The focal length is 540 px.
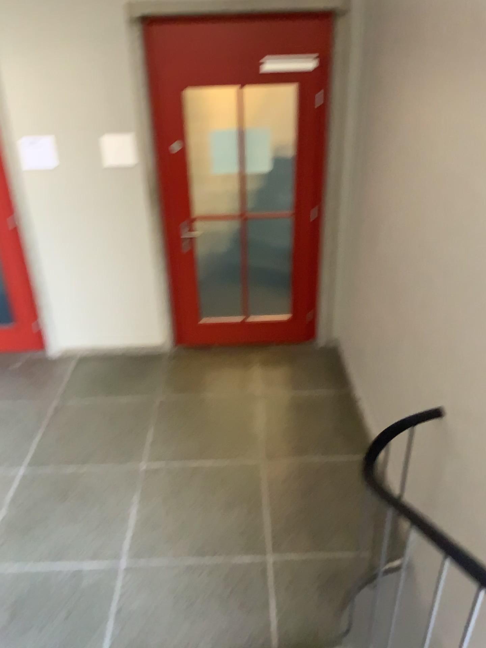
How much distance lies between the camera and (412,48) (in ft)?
7.74

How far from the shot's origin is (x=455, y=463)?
6.68 feet

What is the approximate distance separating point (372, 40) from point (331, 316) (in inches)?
76.7

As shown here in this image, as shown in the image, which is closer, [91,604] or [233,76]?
[91,604]

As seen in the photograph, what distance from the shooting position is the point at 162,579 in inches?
101

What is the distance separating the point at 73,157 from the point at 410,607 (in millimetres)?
3337

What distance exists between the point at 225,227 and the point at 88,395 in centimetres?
159

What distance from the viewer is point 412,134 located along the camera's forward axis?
2389 millimetres

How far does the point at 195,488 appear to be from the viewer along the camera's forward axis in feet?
10.1

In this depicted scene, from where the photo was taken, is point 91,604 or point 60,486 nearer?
point 91,604

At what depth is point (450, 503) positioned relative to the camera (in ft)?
6.84

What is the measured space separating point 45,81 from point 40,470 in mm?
2448

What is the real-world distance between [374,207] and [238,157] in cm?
118

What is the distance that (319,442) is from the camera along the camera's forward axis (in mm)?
3391

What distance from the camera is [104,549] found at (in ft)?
8.97

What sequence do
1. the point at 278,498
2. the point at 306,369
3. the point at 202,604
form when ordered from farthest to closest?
the point at 306,369, the point at 278,498, the point at 202,604

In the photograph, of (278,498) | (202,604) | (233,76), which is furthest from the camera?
(233,76)

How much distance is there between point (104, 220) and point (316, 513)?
8.10 ft

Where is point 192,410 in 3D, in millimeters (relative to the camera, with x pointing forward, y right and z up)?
(3738, -359, -612)

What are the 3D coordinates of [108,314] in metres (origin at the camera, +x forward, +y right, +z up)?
(4.25, -1.07, 0.07)

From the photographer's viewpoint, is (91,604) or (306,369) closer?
(91,604)

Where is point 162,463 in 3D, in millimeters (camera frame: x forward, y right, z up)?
(3275, -500, -860)

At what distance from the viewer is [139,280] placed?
4.14 metres
